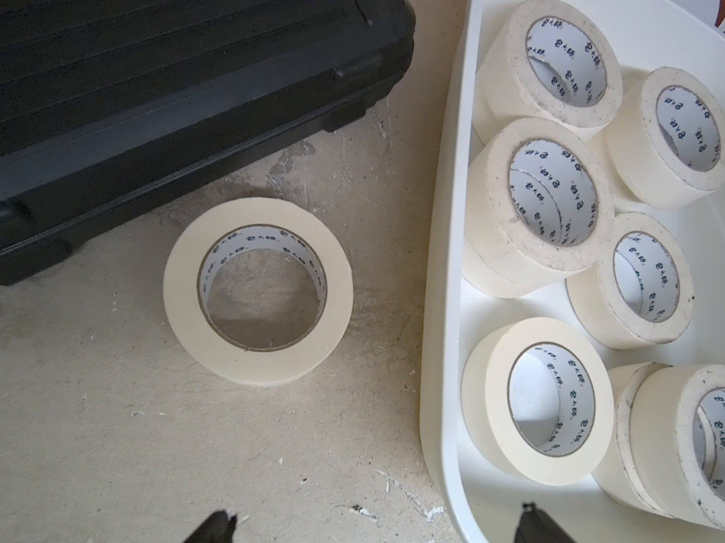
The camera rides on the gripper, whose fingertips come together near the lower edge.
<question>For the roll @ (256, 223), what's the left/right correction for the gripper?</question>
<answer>The lateral shift required before the jaws line up with the roll @ (256, 223) is 8.4 cm left.</answer>
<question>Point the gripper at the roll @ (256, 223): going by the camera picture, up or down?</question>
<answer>To point straight at the roll @ (256, 223), the robot's hand shifts in its camera picture up.</answer>
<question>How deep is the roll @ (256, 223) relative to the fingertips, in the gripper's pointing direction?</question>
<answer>To be level with the roll @ (256, 223), the gripper must still advance 18.5 cm.</answer>
